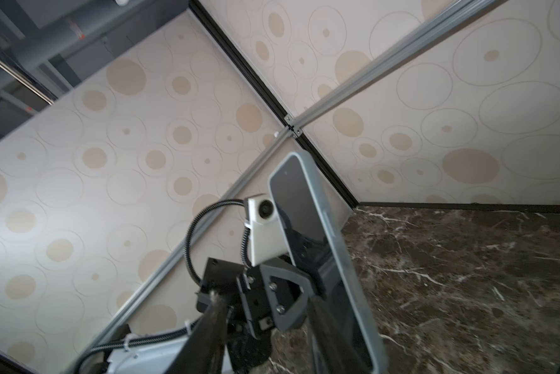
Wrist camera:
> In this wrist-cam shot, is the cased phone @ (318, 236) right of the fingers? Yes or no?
yes
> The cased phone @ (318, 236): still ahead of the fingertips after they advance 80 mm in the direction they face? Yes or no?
no
